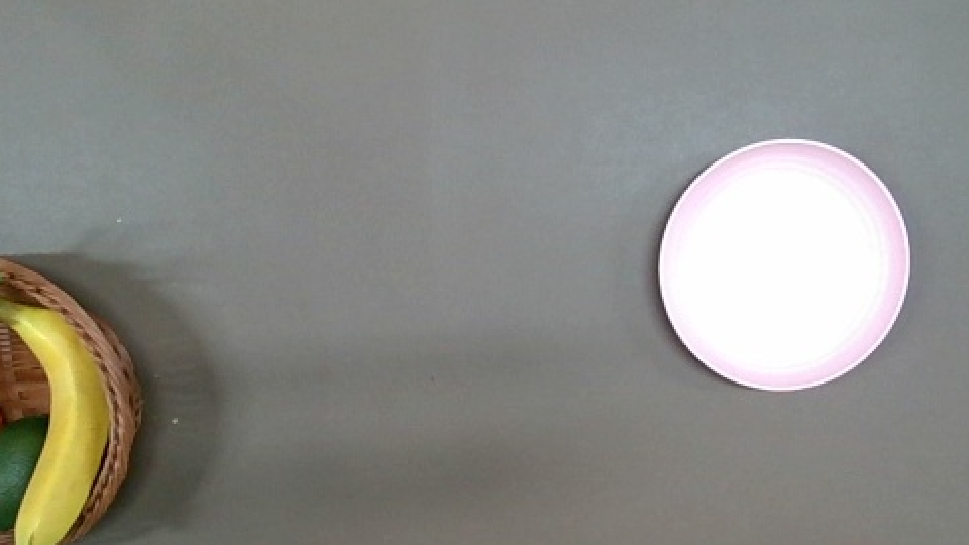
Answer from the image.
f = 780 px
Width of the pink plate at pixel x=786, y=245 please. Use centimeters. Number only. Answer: 19.7
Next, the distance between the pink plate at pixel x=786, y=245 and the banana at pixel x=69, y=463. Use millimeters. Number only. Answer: 578
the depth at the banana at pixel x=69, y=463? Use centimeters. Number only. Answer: 58.6
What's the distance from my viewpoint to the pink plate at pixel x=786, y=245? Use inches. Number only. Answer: 24.6
